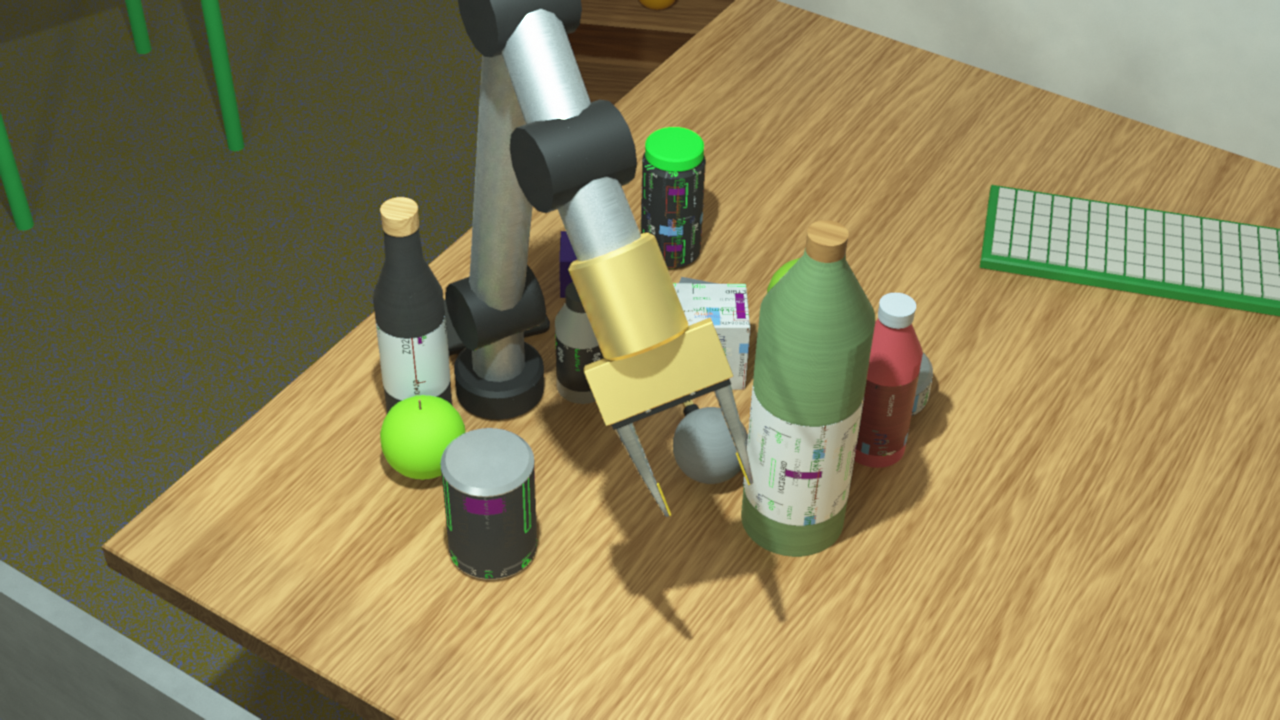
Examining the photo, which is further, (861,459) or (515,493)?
(861,459)

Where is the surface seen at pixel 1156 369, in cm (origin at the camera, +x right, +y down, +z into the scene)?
(49.0, 0.9, 153.5)

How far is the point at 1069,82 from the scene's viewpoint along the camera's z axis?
1.857 meters

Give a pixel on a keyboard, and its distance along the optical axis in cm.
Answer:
(1133,249), 164.0 cm

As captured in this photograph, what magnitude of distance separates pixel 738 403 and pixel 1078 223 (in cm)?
44.2

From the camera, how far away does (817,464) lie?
4.205ft

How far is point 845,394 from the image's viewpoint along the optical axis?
1237 millimetres

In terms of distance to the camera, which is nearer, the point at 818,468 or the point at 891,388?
the point at 818,468

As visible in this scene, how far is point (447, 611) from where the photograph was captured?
4.293 feet

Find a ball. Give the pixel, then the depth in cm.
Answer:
(706, 447), 137.1 cm

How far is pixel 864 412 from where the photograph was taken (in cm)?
139.6

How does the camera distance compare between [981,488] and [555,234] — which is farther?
[555,234]

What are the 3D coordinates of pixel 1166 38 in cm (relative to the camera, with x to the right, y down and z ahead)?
(57.2, -34.9, 176.0)

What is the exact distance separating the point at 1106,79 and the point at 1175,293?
33.8 cm

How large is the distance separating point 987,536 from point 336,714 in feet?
3.071

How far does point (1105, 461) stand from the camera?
144.6 cm

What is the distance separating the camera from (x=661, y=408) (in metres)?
1.160

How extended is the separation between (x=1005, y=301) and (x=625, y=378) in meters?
0.591

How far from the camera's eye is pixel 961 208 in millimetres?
1712
